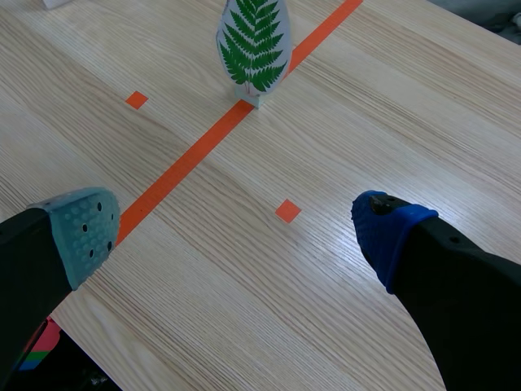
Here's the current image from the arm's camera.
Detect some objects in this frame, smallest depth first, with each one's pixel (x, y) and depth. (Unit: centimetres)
1. green fern leaf cutout: [255, 46], 30.8 cm
2. orange tape strip: [144, 204], 32.2 cm
3. orange tape square: [287, 211], 32.9 cm
4. orange tape square: [137, 99], 37.2 cm

